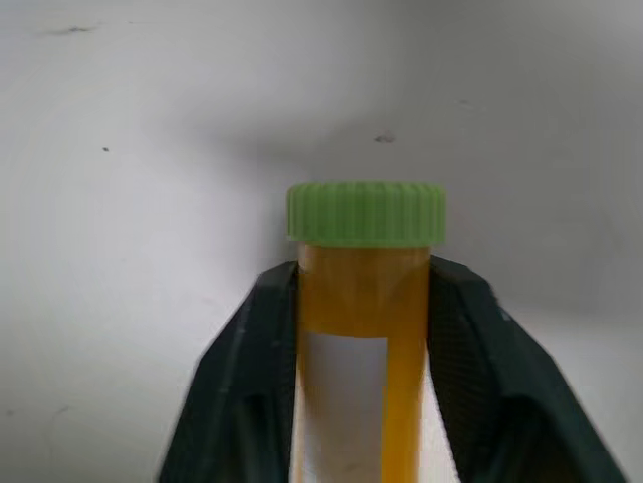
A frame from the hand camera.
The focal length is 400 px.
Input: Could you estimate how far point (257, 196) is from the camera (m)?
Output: 0.101 meters
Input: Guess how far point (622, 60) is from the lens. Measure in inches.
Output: 3.7 inches
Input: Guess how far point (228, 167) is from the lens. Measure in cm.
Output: 10.1 centimeters
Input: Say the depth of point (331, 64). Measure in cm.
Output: 9.8 centimeters
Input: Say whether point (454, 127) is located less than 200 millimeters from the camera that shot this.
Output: yes
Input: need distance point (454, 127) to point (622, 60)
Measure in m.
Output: 0.043 meters
